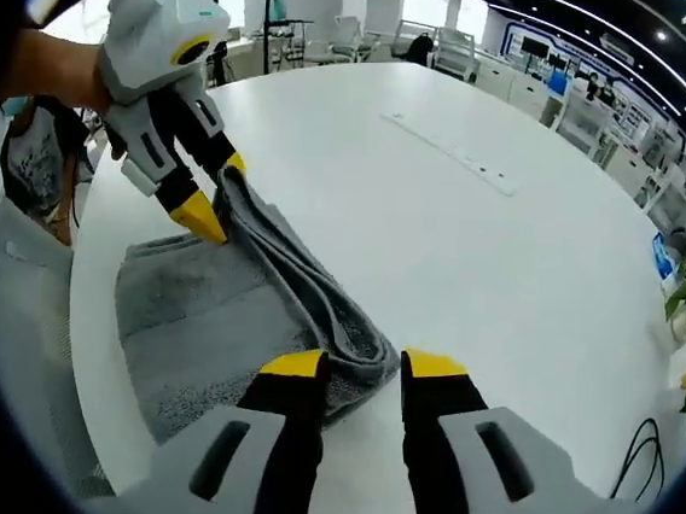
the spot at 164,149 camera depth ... 0.132 meters
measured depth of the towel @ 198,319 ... 0.157 meters
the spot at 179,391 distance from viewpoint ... 0.121 meters
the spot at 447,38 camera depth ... 1.776 meters
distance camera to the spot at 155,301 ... 0.165 meters
